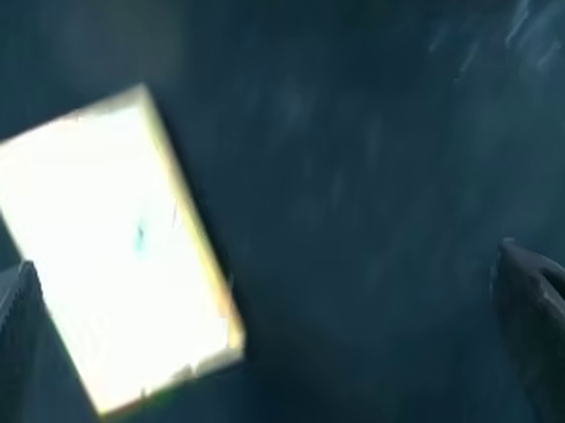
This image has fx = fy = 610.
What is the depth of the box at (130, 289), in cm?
23.3
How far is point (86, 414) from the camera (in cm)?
24.9
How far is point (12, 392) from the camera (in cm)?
9.8
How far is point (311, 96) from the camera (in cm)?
22.3
